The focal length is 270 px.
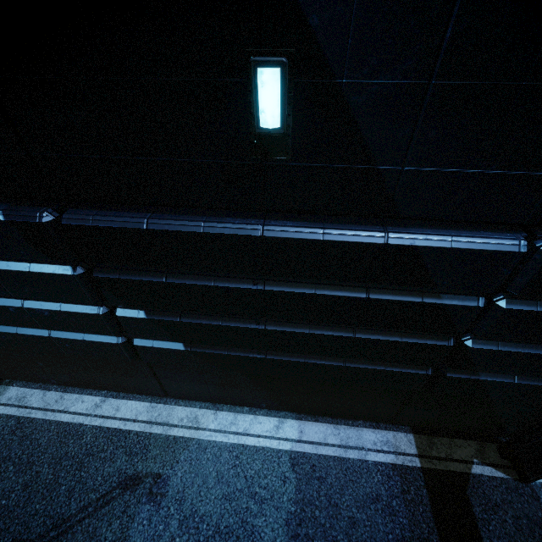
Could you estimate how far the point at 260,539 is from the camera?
551cm

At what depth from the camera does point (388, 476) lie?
20.6 feet

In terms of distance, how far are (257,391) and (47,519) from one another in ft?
16.6

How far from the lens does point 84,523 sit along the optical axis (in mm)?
5695

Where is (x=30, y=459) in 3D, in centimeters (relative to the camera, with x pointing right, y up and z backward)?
(-583, -456, -656)

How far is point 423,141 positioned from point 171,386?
291 inches

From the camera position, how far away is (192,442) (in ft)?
22.4

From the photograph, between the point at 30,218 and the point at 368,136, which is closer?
the point at 368,136

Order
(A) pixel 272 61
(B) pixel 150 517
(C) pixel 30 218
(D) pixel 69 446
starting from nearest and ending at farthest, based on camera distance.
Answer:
(A) pixel 272 61, (C) pixel 30 218, (B) pixel 150 517, (D) pixel 69 446

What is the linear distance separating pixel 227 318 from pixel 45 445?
6394mm

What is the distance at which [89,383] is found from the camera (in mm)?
7512

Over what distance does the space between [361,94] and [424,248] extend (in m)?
1.84

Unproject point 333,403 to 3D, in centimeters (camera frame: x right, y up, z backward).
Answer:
(153, -326, -667)

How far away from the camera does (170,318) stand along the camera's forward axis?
15.6 ft

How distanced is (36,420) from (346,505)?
807 cm

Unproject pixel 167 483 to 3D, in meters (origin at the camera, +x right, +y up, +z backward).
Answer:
(-2.37, -4.87, -6.20)

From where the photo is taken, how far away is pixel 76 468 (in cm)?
641

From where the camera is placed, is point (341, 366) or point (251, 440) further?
point (251, 440)

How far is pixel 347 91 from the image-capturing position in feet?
8.09

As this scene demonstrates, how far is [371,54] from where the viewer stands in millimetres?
2283

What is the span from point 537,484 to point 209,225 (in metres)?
9.15

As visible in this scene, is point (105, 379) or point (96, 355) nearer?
point (96, 355)

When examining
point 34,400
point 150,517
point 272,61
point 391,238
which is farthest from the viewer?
point 34,400
